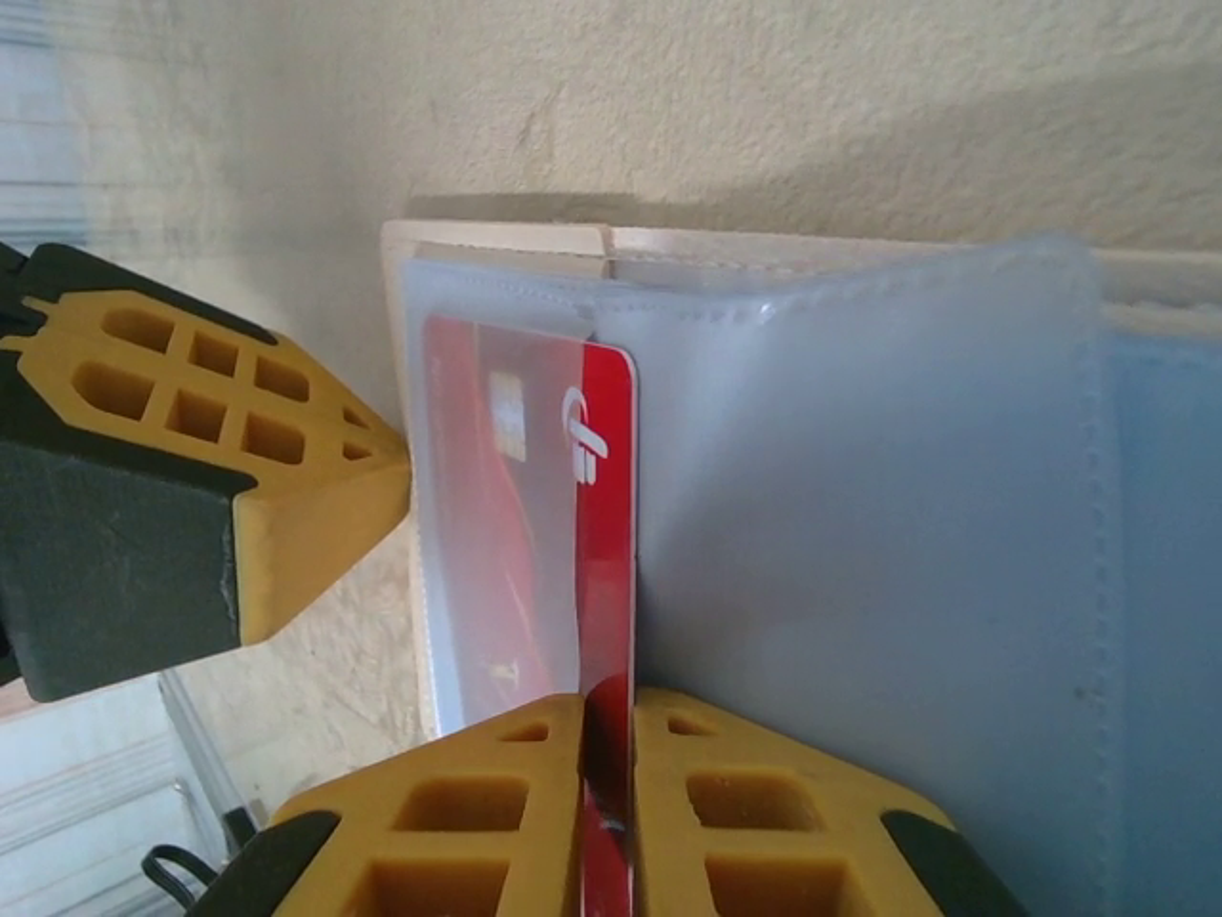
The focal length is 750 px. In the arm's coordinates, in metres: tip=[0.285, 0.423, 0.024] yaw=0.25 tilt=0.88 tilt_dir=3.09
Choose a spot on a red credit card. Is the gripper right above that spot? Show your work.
Red credit card: pixel (531, 411)
Spot straight below the gripper: (637, 712)
Offset right in the image ≈ -0.018 m
Offset up in the image ≈ 0.038 m
Image right, in the arm's axes = (cos(yaw), sin(yaw)) = (cos(0.25), sin(0.25)) = (0.969, 0.247)
Image up, in the arm's axes = (-sin(yaw), cos(yaw)) = (-0.247, 0.969)
Move = offset right × image right + offset up × image up = -0.018 × (0.969, 0.247) + 0.038 × (-0.247, 0.969) = (-0.027, 0.032) m
New position = tip + move = (0.285, 0.423) + (-0.027, 0.032) = (0.258, 0.455) m
Distance to move = √((-0.027)² + 0.032²) = 0.042 m
Lined up (within 0.02 m)? 0.042 ≥ 0.02, so no
